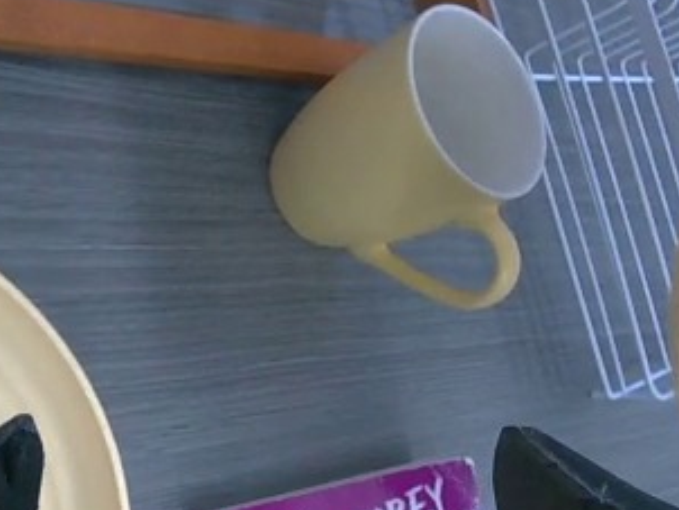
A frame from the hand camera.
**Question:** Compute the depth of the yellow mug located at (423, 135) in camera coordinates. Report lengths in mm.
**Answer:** 319 millimeters

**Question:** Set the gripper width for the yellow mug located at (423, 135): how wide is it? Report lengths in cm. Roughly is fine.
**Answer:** 9 centimeters

